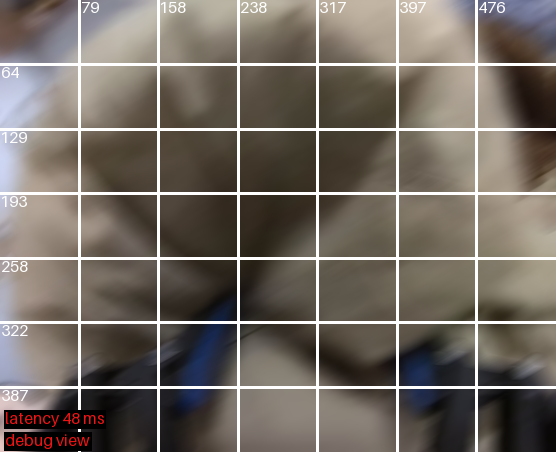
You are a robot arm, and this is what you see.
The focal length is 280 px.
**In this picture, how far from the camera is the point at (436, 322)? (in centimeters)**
About 7 centimeters

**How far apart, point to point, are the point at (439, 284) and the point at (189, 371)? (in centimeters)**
About 7 centimeters

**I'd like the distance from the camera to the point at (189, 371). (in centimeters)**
About 7 centimeters

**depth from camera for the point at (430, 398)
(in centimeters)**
About 6 centimeters

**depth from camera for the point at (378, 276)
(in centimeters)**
About 7 centimeters

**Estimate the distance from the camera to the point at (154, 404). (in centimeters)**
About 6 centimeters

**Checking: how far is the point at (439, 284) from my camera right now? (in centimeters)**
About 7 centimeters

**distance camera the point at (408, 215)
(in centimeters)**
About 7 centimeters

